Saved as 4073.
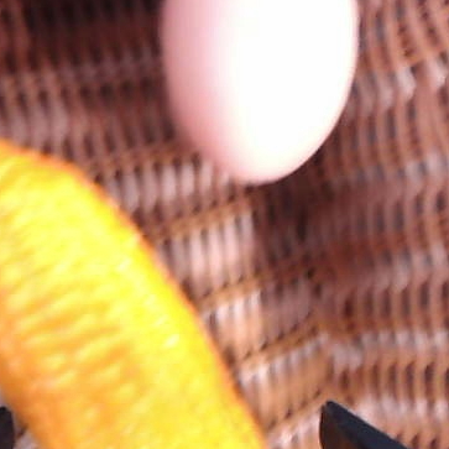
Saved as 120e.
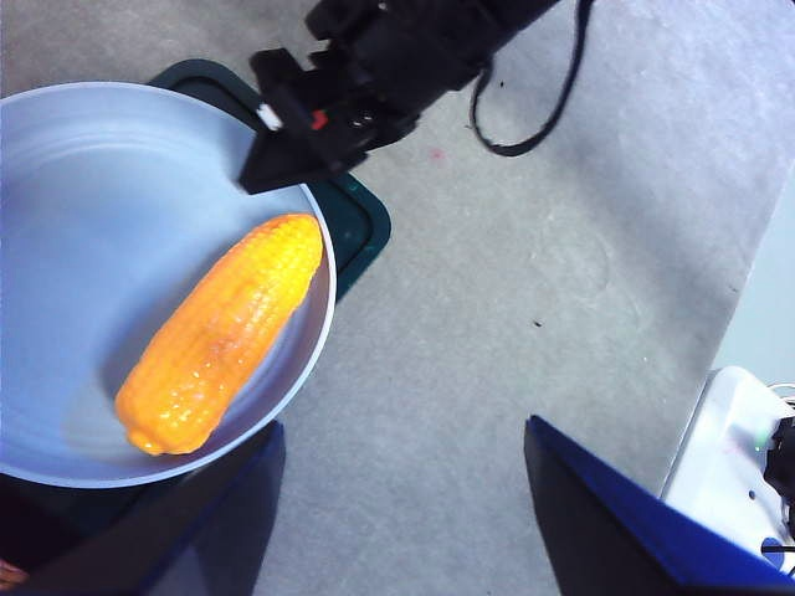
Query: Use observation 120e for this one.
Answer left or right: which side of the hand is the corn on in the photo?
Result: left
